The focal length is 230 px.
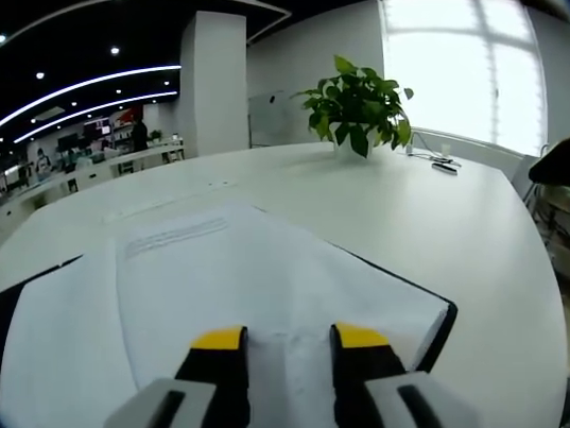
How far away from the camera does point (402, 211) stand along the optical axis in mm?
301

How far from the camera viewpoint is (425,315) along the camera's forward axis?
10.8cm

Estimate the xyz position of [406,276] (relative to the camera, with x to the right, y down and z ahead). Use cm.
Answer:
(10.6, 5.3, 16.9)

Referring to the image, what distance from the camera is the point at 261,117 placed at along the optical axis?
327.7 cm

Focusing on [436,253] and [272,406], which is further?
[436,253]

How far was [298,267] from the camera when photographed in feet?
0.556

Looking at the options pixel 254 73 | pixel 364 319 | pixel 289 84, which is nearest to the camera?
pixel 364 319

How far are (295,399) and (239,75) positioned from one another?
3.110 meters

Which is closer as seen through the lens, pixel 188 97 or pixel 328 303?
pixel 328 303

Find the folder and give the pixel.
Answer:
(265,268)

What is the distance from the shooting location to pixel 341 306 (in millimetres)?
127

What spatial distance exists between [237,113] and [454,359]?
3011mm

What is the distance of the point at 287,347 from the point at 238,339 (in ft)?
0.098

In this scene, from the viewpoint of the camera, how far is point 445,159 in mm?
940

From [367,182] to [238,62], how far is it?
283.0 centimetres

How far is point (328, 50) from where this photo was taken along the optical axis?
2291 millimetres

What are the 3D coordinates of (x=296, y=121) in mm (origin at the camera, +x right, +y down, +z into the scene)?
(155, -1271, 2887)

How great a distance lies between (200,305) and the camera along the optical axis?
133mm
